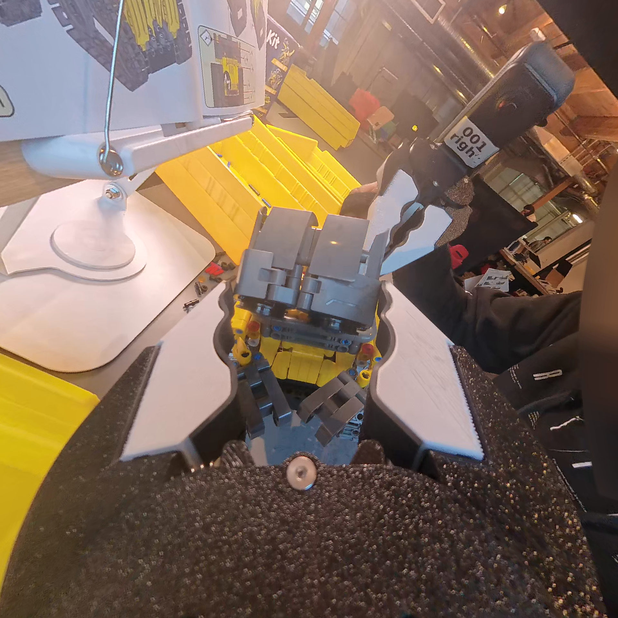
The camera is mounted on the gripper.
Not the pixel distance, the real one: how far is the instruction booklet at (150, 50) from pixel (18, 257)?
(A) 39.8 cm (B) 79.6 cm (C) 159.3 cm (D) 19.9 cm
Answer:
(D)
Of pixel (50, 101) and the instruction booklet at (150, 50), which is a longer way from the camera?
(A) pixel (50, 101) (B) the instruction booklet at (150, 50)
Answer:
(B)
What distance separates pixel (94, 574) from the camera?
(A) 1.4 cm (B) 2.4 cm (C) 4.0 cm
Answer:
(C)
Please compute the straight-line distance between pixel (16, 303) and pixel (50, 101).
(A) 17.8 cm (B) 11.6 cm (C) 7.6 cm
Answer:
(A)
